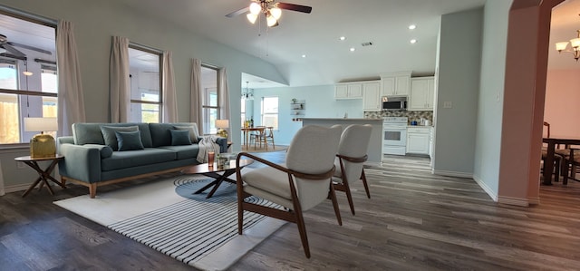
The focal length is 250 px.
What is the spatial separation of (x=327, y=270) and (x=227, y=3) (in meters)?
4.05

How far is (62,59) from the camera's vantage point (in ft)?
11.1

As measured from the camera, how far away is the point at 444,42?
4320 mm

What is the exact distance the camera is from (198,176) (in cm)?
400

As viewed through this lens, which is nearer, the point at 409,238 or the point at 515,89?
the point at 409,238

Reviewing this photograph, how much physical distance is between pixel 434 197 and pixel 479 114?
1.84m

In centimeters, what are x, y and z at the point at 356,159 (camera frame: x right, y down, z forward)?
(69, 25, 256)

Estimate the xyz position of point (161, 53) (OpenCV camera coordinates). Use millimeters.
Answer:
(-2563, -1648, 4926)

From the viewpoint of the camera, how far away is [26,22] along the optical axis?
329 cm

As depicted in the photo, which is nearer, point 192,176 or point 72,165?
point 72,165

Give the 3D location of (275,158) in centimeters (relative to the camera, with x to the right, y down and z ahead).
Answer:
(-34, 56, 604)

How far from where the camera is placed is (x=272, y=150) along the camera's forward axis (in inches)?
314

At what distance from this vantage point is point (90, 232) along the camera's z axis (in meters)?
2.03

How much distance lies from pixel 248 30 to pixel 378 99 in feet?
14.9

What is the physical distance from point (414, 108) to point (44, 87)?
802 cm

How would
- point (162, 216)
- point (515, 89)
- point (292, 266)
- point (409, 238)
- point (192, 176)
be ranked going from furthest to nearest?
point (192, 176) → point (515, 89) → point (162, 216) → point (409, 238) → point (292, 266)

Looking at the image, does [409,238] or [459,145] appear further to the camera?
[459,145]

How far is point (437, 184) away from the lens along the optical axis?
3734 mm

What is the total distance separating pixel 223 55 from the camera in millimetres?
6250

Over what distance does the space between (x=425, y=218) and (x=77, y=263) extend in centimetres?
281

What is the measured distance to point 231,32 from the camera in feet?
17.5

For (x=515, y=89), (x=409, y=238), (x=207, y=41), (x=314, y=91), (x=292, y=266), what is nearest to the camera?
(x=292, y=266)

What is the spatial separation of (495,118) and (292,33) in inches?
152
